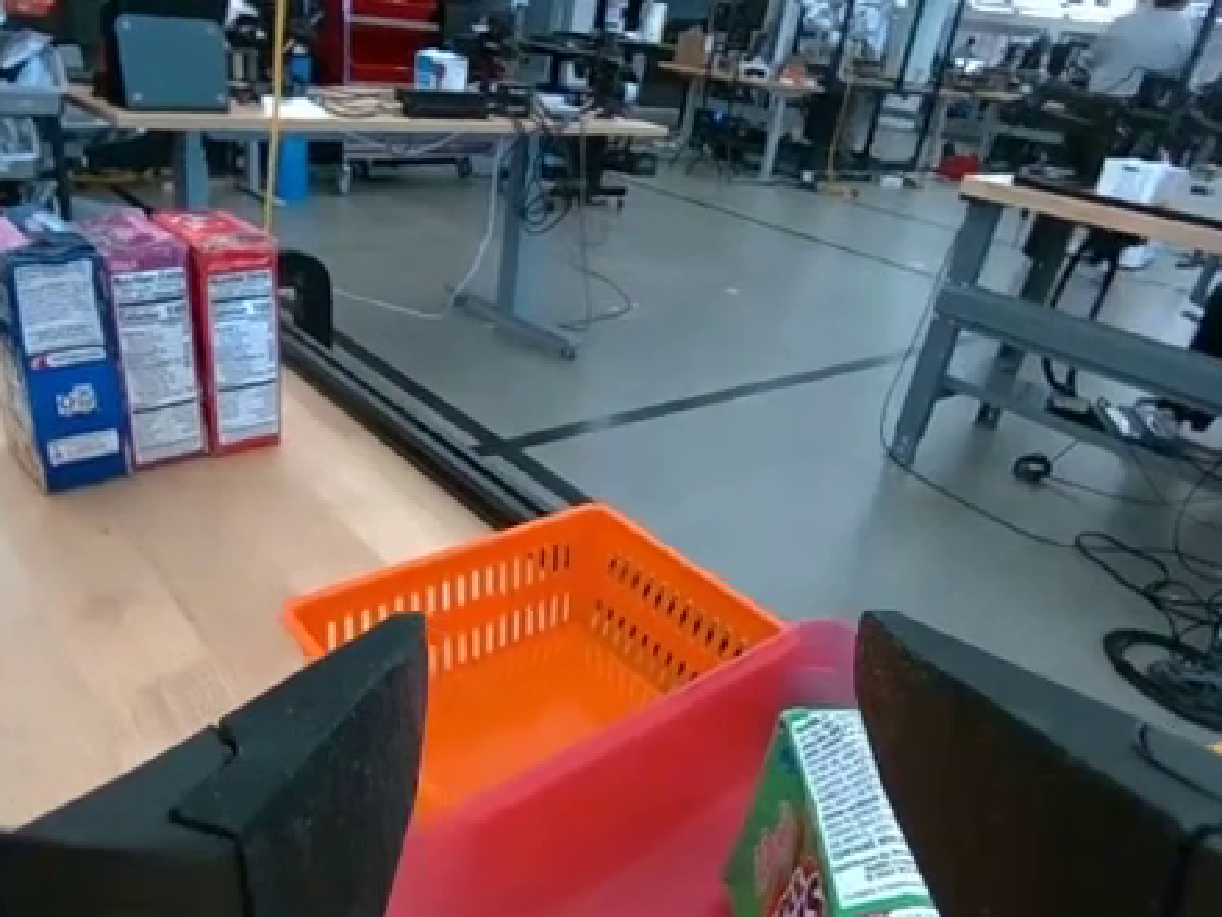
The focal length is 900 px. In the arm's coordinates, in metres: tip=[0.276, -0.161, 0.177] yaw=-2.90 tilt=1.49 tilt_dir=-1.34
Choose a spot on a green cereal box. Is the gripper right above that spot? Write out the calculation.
Green cereal box: at (834, 915)
Going straight down, the gripper lands: below the image
Gap right in the image: about 0.065 m
Gap up in the image: about 0.051 m
Image right, in the arm's axes = (cos(yaw), sin(yaw)) = (cos(-2.90), sin(-2.90)) = (-0.971, -0.239)
Image up, in the arm's axes = (-sin(yaw), cos(yaw)) = (0.239, -0.971)
Move = gap right * image right + gap up * image up = 0.065 * (-0.971, -0.239) + 0.051 * (0.239, -0.971) = (-0.051, -0.065) m
New position = tip + move = (0.276, -0.161) + (-0.051, -0.065) = (0.225, -0.226) m
Distance to move = sqrt((-0.051)^2 + (-0.065)^2) = 0.083 m
Lined up (within 0.02 m)? 0.083 >= 0.02, so no
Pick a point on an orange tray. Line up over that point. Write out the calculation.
Orange tray: at (581, 623)
Going straight down, the gripper lands: below the image
Gap right in the image: about 0.020 m
Gap up in the image: about 0.245 m
Image right, in the arm's axes = (cos(yaw), sin(yaw)) = (cos(-2.90), sin(-2.90)) = (-0.971, -0.239)
Image up, in the arm's axes = (-sin(yaw), cos(yaw)) = (0.239, -0.971)
Move = gap right * image right + gap up * image up = 0.020 * (-0.971, -0.239) + 0.245 * (0.239, -0.971) = (0.039, -0.243) m
New position = tip + move = (0.276, -0.161) + (0.039, -0.243) = (0.315, -0.404) m
Distance to move = sqrt(0.039^2 + (-0.243)^2) = 0.246 m
Lined up before moving (within 0.02 m)? 0.246 >= 0.02, so no
